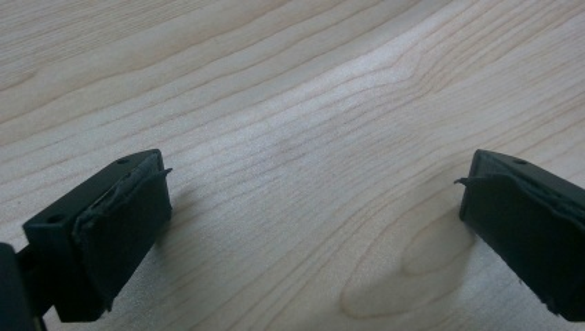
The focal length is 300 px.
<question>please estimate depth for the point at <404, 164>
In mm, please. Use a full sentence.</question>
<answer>Along the camera's viewing axis, the point at <404, 164> is 110 mm out.</answer>
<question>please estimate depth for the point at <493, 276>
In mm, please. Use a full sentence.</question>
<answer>Along the camera's viewing axis, the point at <493, 276> is 97 mm out.</answer>
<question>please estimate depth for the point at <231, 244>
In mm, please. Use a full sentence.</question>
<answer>Along the camera's viewing axis, the point at <231, 244> is 99 mm out.</answer>
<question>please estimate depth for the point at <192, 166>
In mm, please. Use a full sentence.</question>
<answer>Along the camera's viewing axis, the point at <192, 166> is 108 mm out.</answer>
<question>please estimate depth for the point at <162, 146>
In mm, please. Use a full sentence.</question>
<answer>Along the camera's viewing axis, the point at <162, 146> is 111 mm out.</answer>
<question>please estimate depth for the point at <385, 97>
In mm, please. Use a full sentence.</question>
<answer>Along the camera's viewing axis, the point at <385, 97> is 120 mm out.</answer>
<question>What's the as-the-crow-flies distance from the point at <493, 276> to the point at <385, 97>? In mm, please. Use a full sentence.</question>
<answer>In the real scene, the point at <493, 276> and the point at <385, 97> are separated by 73 mm, point to point.</answer>
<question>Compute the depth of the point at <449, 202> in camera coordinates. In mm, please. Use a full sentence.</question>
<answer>The point at <449, 202> has a depth from the camera of 105 mm.</answer>
